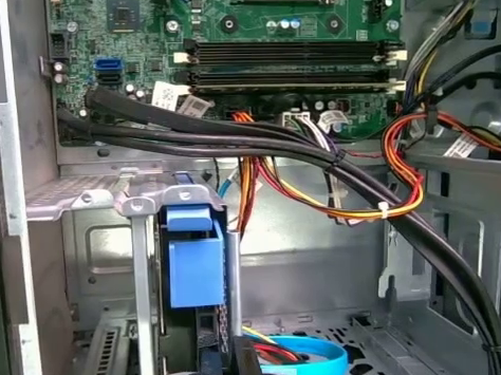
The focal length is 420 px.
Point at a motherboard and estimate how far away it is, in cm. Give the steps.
Location: (265, 23)
Endpoints: (49, 33), (400, 33)
Size in pixels = 400 − 49 = 351 px
Actual size ≈ 24.2 cm
Distance from the camera = focal length × actual size / size in pixels = 420 × 24.2 / 351 = 29.0 cm
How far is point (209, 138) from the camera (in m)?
0.22
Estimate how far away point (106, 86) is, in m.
0.28
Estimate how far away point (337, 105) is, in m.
0.29
